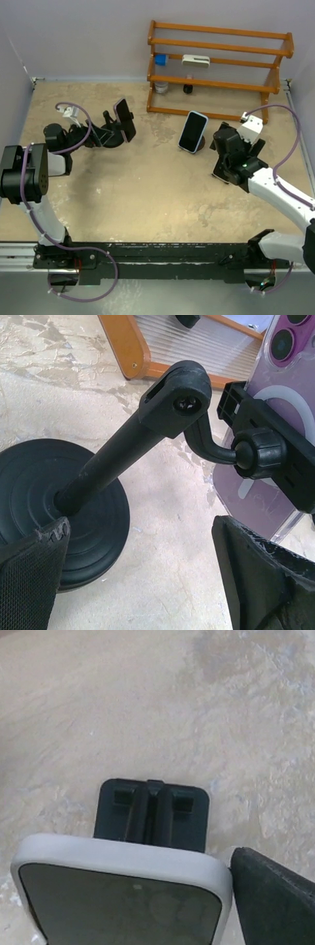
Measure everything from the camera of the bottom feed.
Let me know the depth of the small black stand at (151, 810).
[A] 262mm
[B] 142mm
A

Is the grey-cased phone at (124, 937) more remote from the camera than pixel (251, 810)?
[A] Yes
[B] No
B

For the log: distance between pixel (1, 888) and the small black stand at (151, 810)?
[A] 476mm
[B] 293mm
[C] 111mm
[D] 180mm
C

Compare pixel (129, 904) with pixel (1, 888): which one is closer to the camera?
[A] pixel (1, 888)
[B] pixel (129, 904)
B

